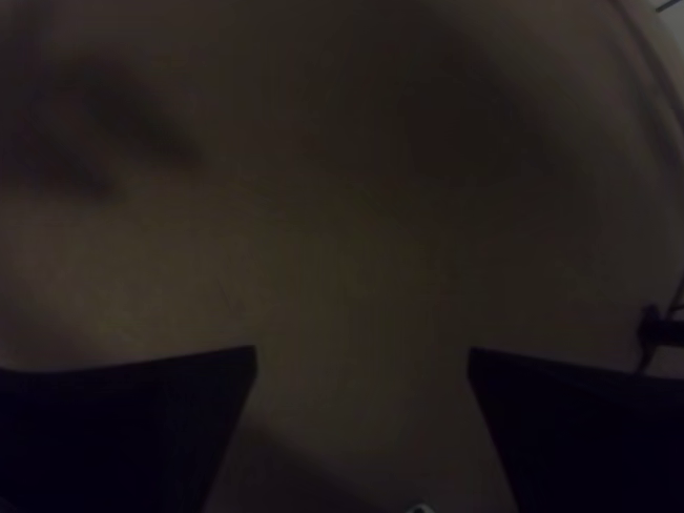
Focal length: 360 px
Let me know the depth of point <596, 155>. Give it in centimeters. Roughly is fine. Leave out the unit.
28
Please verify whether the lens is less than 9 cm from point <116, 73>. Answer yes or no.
No.
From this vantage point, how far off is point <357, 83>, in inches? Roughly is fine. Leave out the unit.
9
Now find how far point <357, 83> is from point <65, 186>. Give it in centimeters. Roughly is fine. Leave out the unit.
21
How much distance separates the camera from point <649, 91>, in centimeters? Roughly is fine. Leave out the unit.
33
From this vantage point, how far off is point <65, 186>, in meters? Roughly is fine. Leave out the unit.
0.18
